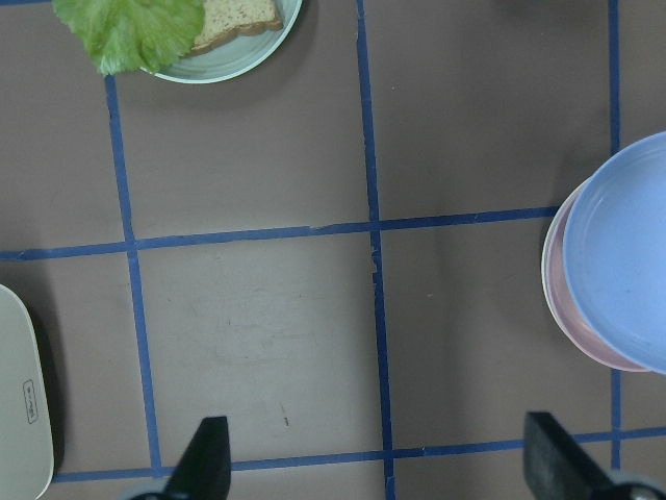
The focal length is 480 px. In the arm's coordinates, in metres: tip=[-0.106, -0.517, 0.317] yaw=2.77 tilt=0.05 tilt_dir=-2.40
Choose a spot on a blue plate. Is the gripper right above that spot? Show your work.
Blue plate: at (614, 250)
Going straight down, the gripper lands at: (343, 288)
Error right in the image ≈ 0.267 m
Error up in the image ≈ 0.033 m
Image right, in the arm's axes = (cos(yaw), sin(yaw)) = (cos(2.77), sin(2.77)) = (-0.932, 0.363)
Image up, in the arm's axes = (-sin(yaw), cos(yaw)) = (-0.363, -0.932)
Move = error right × image right + error up × image up = 0.267 × (-0.932, 0.363) + 0.033 × (-0.363, -0.932) = (-0.261, 0.066) m
New position = tip + move = (-0.106, -0.517) + (-0.261, 0.066) = (-0.367, -0.451) m
Distance to move = √((-0.261)² + 0.066²) = 0.269 m
Lined up (within 0.02 m)? 0.269 ≥ 0.02, so no
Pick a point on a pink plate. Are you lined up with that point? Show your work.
Pink plate: at (563, 307)
Going straight down, the gripper lands at: (343, 288)
Error right in the image ≈ 0.214 m
Error up in the image ≈ -0.022 m
Image right, in the arm's axes = (cos(yaw), sin(yaw)) = (cos(2.77), sin(2.77)) = (-0.932, 0.363)
Image up, in the arm's axes = (-sin(yaw), cos(yaw)) = (-0.363, -0.932)
Move = error right × image right + error up × image up = 0.214 × (-0.932, 0.363) + (-0.022) × (-0.363, -0.932) = (-0.191, 0.098) m
New position = tip + move = (-0.106, -0.517) + (-0.191, 0.098) = (-0.297, -0.419) m
Distance to move = √((-0.191)² + 0.098²) = 0.215 m
Lined up (within 0.02 m)? 0.215 ≥ 0.02, so no
